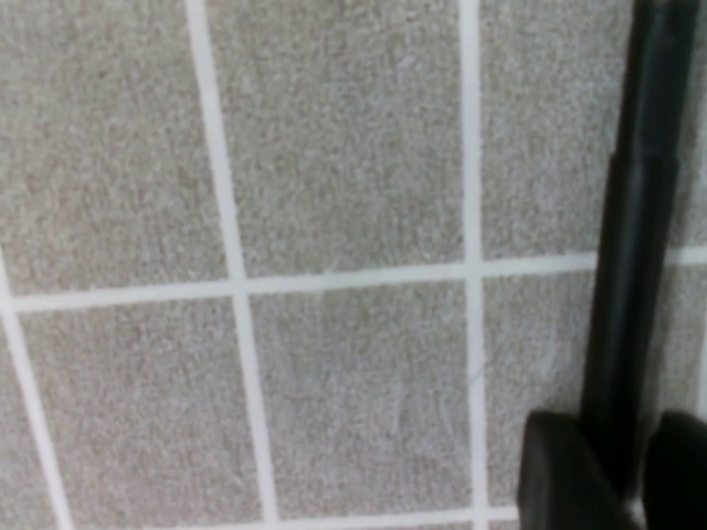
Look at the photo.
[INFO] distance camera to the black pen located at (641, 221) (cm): 9
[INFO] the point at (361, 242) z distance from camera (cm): 9
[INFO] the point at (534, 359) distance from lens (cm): 10
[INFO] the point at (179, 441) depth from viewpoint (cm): 10
